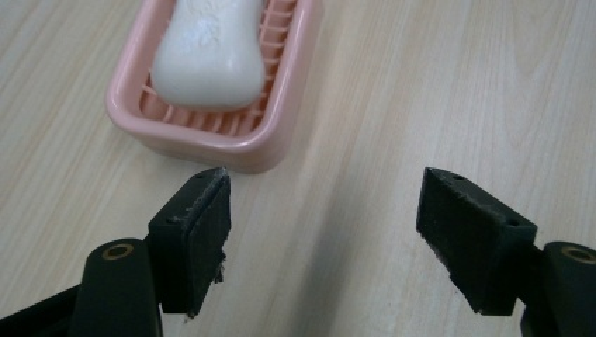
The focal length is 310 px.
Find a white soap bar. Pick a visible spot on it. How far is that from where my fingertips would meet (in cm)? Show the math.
Where the fingertips would meet: pixel (324, 188), depth: about 11.4 cm
White soap bar: pixel (207, 70), depth: about 12.6 cm
Ahead = object depth - fingertip depth = 12.6 - 11.4 = 1.2 cm
Right of the fingertips: about -4.7 cm
Down from the fingertips: about -4.8 cm
Total distance = sqrt(ahead^2 + right^2 + down^2) = sqrt(1.2^2 + (-4.7)^2 + (-4.8)^2) = 6.8 cm
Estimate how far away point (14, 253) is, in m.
0.159
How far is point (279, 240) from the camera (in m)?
0.153
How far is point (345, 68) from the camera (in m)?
0.173
